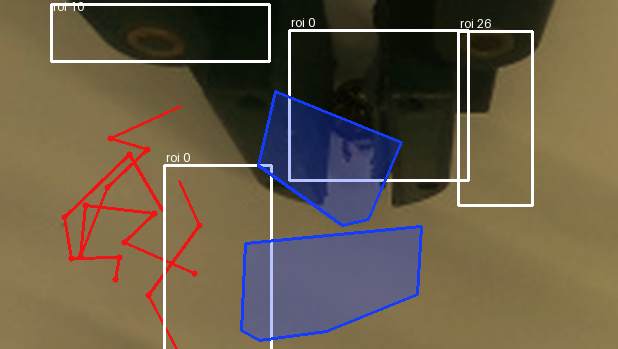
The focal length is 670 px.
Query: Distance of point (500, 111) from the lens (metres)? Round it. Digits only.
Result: 0.12
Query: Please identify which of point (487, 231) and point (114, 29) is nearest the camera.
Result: point (114, 29)
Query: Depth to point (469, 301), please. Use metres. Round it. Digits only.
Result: 0.13
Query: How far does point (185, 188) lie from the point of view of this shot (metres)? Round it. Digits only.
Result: 0.13
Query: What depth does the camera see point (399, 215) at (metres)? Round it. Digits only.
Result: 0.12
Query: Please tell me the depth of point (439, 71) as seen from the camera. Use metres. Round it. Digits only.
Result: 0.08
